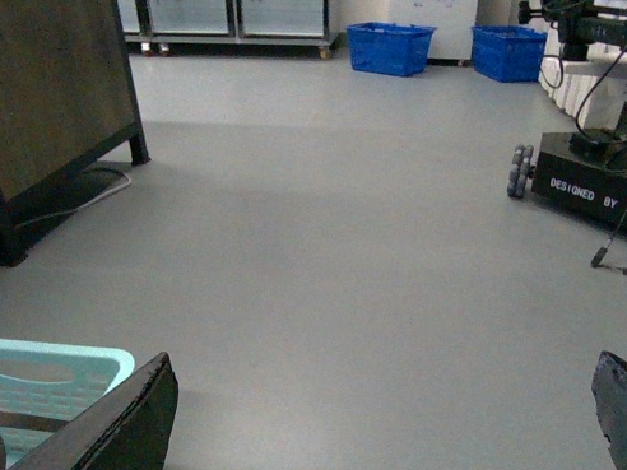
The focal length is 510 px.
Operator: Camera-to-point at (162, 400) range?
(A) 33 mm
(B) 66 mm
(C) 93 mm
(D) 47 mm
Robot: C
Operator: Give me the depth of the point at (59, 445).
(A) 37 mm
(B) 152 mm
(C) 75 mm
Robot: C
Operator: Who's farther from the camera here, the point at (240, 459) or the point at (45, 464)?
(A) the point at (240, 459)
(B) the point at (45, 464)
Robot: A
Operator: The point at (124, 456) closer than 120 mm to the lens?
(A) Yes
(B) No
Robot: A
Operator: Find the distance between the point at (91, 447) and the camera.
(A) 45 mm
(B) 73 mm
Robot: B
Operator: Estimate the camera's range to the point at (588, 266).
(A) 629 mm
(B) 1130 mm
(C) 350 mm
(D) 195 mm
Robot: B
